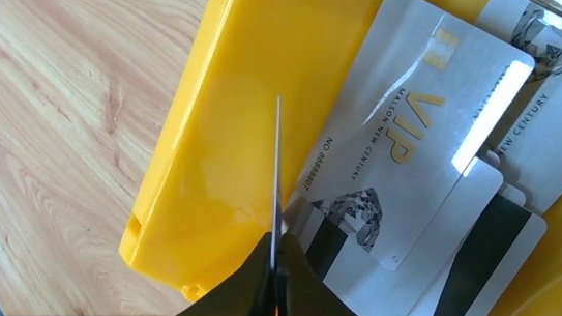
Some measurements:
Is the gold VIP card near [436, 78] narrow enough to fit in a gripper that opens to 38 mm?
=> no
Which way must the gold VIP card move to be centred horizontally in the photo, right or left?
=> left
